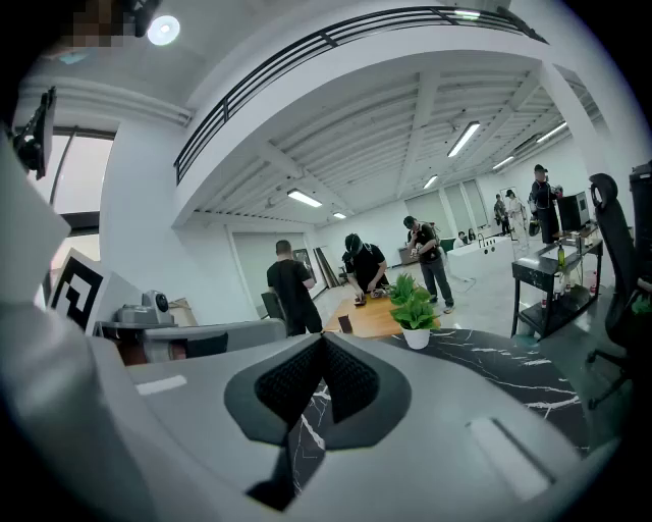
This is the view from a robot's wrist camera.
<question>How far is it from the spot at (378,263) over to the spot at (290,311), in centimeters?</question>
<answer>Approximately 120.0cm.</answer>
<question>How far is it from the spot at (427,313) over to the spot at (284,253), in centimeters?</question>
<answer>Approximately 151.1cm.</answer>
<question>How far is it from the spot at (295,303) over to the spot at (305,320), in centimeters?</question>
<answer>Approximately 23.2cm.</answer>
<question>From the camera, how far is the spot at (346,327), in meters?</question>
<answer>Roughly 1.225m from the viewpoint.</answer>
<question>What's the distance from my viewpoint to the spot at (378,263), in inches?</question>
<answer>74.1in, roughly.</answer>
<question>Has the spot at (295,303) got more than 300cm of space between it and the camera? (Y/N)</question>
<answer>N.</answer>
